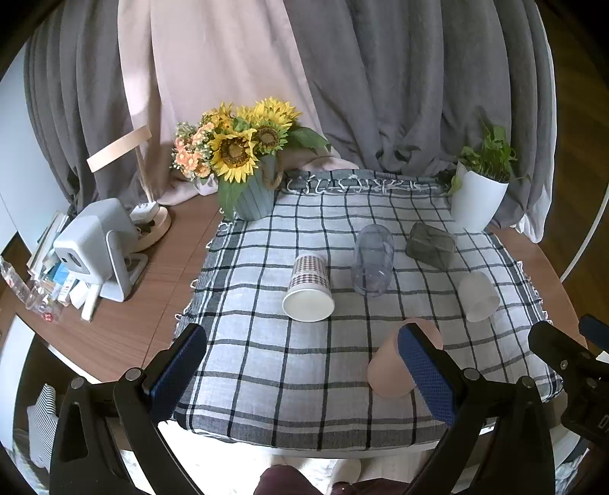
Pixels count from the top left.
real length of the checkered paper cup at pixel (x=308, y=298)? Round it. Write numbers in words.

Ten centimetres.

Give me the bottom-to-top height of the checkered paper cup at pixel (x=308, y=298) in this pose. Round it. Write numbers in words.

Seven centimetres.

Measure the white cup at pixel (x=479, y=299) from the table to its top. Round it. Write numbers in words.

Six centimetres.

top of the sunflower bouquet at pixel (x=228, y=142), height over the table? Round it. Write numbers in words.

Twenty-six centimetres.

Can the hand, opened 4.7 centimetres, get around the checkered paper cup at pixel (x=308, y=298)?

No.

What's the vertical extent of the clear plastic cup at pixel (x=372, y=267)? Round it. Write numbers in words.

Seven centimetres.

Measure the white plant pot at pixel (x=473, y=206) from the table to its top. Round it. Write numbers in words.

Fourteen centimetres.

